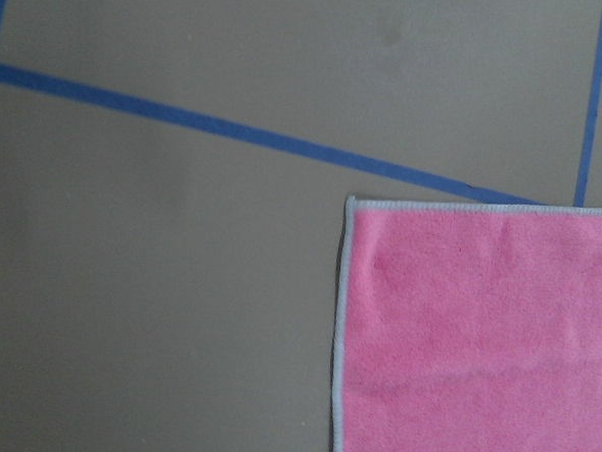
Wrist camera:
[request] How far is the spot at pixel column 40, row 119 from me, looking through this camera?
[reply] 225 millimetres
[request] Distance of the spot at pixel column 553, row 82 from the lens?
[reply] 321 millimetres
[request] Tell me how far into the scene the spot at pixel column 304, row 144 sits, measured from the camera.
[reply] 268 millimetres
